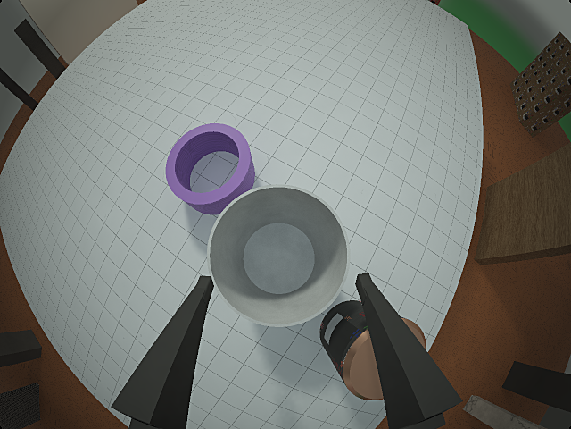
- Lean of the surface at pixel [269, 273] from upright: 90 deg
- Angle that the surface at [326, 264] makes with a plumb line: 10 deg
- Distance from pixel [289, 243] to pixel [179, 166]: 15.9cm
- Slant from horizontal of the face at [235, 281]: 81 deg
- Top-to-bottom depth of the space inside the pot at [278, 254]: 8.8cm
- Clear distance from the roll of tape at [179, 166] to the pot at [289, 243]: 2.7cm
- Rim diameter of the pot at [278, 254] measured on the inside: 10.6cm
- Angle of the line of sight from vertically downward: 13 deg
